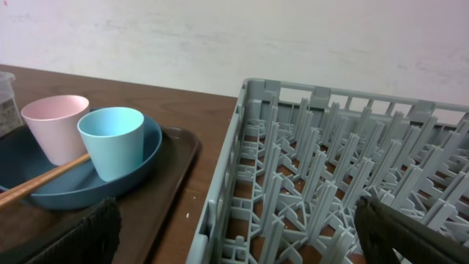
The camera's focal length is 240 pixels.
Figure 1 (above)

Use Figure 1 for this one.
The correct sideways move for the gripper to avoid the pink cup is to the right.
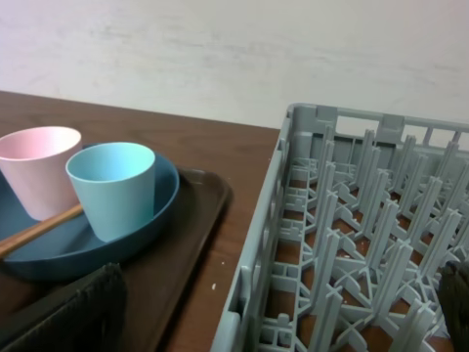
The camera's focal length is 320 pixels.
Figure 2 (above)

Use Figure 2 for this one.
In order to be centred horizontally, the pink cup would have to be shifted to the right.
